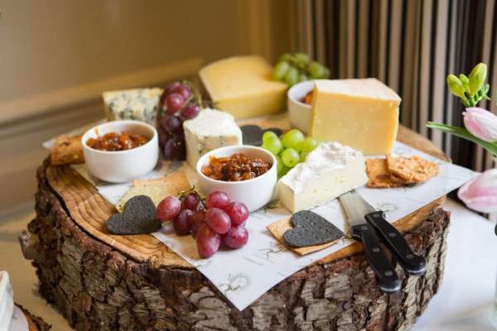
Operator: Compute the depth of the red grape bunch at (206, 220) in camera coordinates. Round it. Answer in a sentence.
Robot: The camera sees the red grape bunch at (206, 220) at a depth of 36 inches.
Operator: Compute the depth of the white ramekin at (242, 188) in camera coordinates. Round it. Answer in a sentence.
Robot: The camera sees the white ramekin at (242, 188) at a depth of 38 inches.
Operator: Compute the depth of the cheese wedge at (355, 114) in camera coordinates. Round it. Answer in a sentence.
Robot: The camera sees the cheese wedge at (355, 114) at a depth of 43 inches.
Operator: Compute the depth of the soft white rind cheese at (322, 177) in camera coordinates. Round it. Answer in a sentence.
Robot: The camera sees the soft white rind cheese at (322, 177) at a depth of 39 inches.
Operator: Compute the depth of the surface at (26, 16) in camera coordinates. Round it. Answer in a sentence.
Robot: The camera sees the surface at (26, 16) at a depth of 51 inches.
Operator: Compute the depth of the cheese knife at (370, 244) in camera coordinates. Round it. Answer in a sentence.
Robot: The camera sees the cheese knife at (370, 244) at a depth of 36 inches.
